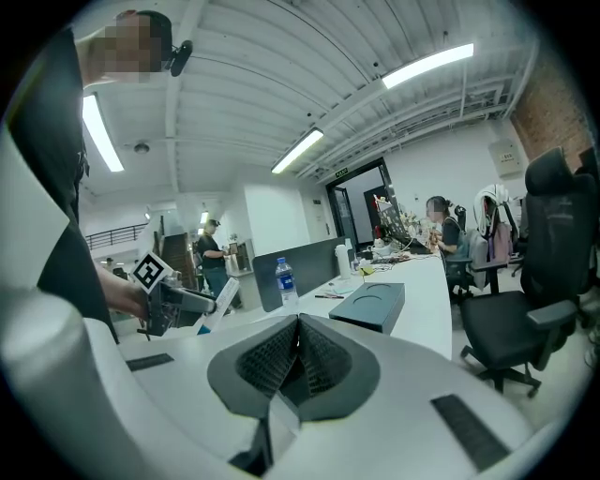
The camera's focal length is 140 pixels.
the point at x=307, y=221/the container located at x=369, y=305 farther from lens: point at x=307, y=221
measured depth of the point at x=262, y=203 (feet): 9
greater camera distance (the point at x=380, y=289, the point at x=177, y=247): point at x=177, y=247
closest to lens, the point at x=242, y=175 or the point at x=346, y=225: point at x=242, y=175
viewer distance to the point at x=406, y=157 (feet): 8
